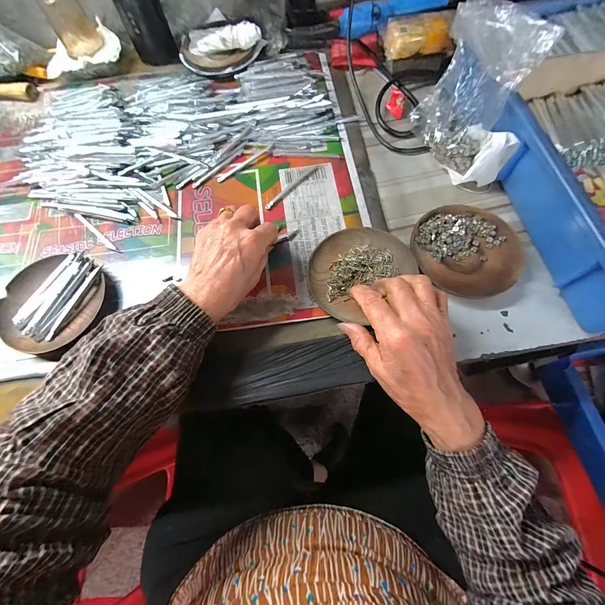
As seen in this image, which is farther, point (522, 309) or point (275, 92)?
point (275, 92)

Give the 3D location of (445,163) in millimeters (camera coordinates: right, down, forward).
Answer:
(185, -180, 374)

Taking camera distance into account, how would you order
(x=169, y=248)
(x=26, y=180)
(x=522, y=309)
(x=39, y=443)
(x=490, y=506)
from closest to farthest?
(x=39, y=443)
(x=490, y=506)
(x=522, y=309)
(x=169, y=248)
(x=26, y=180)

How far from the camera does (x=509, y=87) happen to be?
11.67 inches

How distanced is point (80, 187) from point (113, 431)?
0.335 meters

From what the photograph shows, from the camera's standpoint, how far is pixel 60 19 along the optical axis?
0.414 metres

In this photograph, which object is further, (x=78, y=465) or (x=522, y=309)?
(x=522, y=309)

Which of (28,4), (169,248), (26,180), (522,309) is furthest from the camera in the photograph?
(28,4)

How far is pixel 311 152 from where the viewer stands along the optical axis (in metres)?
0.395

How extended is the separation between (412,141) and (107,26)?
53.1cm

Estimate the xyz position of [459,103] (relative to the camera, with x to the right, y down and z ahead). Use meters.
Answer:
(0.186, -0.237, 0.346)

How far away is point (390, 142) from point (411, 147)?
3.0 cm

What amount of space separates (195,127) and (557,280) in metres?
0.475

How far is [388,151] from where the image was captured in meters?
0.396

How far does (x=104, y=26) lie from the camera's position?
0.457 meters

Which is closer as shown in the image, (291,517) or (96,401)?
(96,401)

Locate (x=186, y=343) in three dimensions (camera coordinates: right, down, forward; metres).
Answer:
(-0.098, 0.035, 0.234)

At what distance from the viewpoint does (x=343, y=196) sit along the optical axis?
0.364 metres

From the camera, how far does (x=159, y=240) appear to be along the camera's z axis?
1.142 feet

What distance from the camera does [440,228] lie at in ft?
1.082

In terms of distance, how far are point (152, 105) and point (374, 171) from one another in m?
0.323

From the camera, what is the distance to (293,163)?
390mm

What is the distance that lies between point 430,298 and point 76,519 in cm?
31.6
